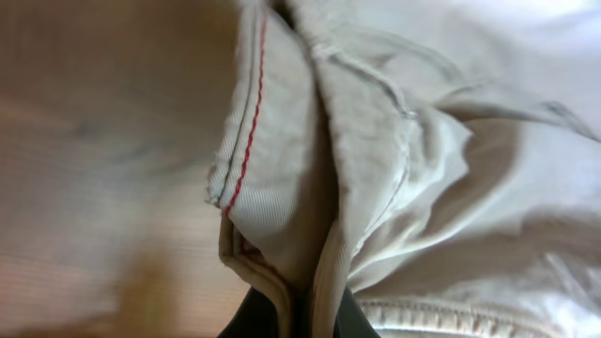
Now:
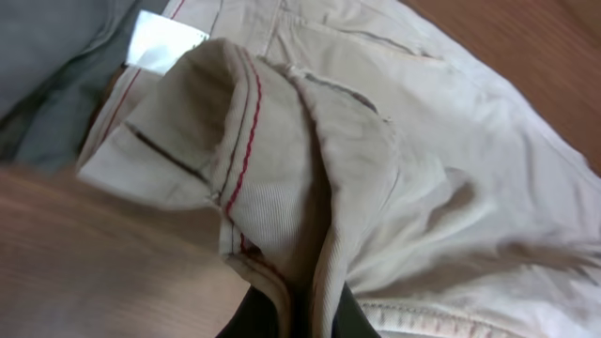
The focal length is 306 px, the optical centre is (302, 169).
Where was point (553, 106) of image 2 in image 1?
out of view
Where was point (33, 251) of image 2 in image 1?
out of view
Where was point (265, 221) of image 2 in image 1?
moved
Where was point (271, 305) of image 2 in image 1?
on the gripper
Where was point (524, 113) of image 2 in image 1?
out of view
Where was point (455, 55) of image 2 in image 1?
out of view
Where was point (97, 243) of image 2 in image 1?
out of view
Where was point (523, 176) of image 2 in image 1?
out of view
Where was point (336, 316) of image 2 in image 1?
on the gripper
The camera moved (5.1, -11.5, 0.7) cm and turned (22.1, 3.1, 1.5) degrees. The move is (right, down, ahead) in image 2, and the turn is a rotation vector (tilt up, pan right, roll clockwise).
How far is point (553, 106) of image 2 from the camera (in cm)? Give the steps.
Same point in image 1: out of view, so can't triangulate
Depth by eye: about 33.9 cm
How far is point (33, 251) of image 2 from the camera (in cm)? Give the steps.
Same point in image 1: out of view, so can't triangulate
Depth by eye: about 18.4 cm
